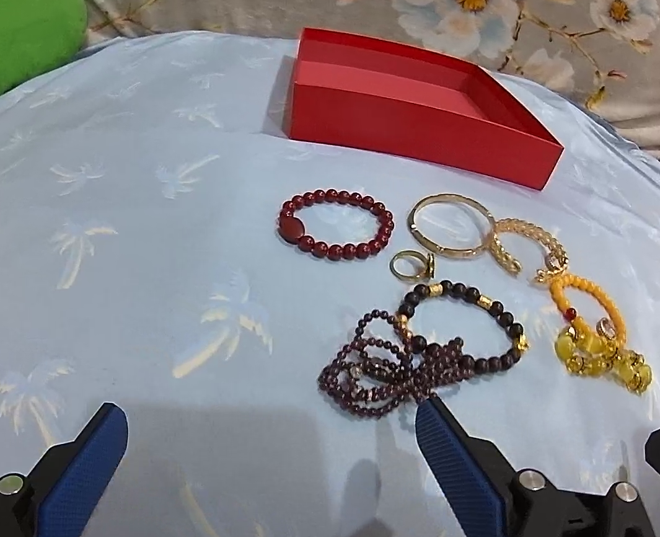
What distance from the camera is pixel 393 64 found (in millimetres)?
441

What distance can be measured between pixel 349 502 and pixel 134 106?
34.7cm

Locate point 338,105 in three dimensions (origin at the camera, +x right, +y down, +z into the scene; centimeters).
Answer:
(0.9, -11.8, 26.0)

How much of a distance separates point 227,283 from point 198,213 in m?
0.056

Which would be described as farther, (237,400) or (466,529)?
(237,400)

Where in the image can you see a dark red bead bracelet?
(334,225)

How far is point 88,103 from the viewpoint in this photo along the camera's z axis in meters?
0.297

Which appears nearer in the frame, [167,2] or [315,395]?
[315,395]

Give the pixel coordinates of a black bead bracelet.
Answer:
(466, 326)

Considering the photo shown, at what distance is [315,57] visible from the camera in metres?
0.440

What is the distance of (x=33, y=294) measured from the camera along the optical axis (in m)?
0.144

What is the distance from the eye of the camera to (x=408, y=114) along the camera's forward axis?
0.259 m

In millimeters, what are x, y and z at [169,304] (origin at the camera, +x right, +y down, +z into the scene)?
(-71, 16, 158)

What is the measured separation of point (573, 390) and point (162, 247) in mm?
229

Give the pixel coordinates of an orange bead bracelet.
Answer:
(587, 304)

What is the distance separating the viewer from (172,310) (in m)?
0.156

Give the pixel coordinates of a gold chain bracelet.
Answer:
(525, 247)

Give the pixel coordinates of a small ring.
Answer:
(414, 265)

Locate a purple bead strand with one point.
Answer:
(367, 372)

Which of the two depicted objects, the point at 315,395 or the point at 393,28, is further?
the point at 393,28

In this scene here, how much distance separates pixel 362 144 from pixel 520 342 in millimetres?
181

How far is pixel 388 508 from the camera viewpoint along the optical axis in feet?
0.378

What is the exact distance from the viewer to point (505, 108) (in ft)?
1.242
